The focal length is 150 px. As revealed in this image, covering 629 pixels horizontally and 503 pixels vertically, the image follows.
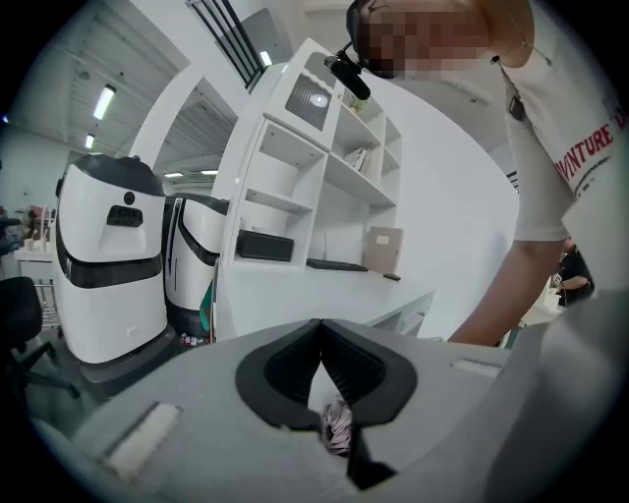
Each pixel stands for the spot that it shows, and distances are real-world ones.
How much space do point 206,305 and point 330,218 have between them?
3.636 feet

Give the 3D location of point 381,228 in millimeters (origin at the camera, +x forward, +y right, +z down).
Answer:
(1005, 471, -154)

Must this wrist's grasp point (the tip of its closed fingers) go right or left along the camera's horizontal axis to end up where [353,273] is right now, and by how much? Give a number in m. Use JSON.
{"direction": "right", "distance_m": 0.187}

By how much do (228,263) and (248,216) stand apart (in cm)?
116.7

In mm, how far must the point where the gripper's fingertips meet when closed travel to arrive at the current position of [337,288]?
336

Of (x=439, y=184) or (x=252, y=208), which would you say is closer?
(x=439, y=184)

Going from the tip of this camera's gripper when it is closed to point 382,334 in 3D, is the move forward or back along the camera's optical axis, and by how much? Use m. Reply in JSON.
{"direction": "back", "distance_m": 0.030}

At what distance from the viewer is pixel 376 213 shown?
3.642 ft

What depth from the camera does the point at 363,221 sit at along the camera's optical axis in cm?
119.1

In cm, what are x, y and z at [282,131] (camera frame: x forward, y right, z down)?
(44.0, -11.9, -42.4)

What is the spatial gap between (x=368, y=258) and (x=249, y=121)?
7.161 ft

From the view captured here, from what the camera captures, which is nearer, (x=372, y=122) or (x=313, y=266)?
(x=313, y=266)

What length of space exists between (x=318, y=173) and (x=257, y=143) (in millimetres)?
262

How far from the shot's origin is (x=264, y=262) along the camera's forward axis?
516mm

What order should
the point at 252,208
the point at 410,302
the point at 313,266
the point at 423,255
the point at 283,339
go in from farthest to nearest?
the point at 252,208
the point at 423,255
the point at 313,266
the point at 410,302
the point at 283,339

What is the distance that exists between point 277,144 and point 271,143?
25 millimetres

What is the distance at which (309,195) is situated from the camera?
59.9 cm

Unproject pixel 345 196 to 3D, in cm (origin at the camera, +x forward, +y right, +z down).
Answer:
(111.3, 23.1, -41.5)

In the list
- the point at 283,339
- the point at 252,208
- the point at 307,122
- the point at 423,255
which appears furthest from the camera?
the point at 252,208

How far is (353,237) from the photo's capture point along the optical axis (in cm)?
115.7

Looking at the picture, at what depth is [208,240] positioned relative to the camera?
90.9 cm

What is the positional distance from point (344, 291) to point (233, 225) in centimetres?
38.2

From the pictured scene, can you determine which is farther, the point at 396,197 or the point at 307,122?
the point at 396,197

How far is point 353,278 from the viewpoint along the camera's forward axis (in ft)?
2.070

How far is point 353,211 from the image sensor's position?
1156mm

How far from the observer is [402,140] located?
0.965m

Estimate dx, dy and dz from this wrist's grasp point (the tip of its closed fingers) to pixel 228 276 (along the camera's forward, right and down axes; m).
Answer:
(0.220, -0.222, 0.012)
